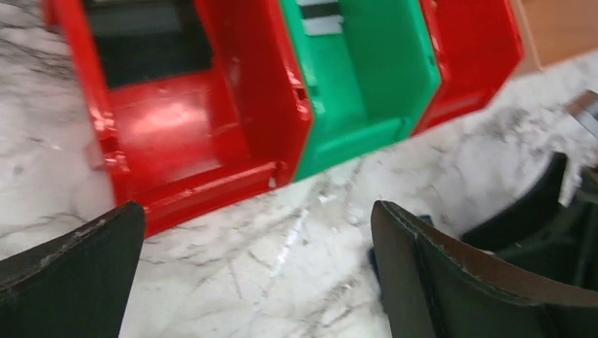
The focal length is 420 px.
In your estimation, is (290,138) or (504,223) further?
(504,223)

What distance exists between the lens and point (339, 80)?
14.42 inches

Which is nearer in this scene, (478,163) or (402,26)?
(402,26)

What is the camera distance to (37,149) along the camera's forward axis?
242 millimetres

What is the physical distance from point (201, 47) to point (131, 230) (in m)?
0.20

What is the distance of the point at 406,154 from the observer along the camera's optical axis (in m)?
0.41

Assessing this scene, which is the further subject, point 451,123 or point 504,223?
point 451,123

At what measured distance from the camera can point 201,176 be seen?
0.27 m

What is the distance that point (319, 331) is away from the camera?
0.34 m

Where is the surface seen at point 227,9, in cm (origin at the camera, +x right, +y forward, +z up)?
(-4.9, 28.2, 10.9)

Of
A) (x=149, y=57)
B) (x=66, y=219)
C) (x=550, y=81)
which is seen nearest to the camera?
(x=66, y=219)

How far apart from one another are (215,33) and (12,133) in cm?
14.9

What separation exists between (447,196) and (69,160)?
0.34 m

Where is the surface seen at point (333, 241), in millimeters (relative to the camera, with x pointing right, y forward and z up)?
(28, 353, -60)

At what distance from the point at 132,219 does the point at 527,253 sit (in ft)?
1.00

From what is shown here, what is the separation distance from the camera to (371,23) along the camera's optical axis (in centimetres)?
34.4

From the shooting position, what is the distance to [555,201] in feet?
1.25

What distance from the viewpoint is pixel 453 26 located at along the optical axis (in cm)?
41.8

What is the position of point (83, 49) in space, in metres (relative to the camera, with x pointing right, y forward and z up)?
(-0.099, 0.186, 0.055)

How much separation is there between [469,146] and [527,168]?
0.360 ft

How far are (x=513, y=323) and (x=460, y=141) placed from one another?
1.348ft

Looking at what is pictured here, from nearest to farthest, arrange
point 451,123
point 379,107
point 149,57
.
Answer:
point 149,57 → point 379,107 → point 451,123

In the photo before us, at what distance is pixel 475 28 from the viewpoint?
40.3cm
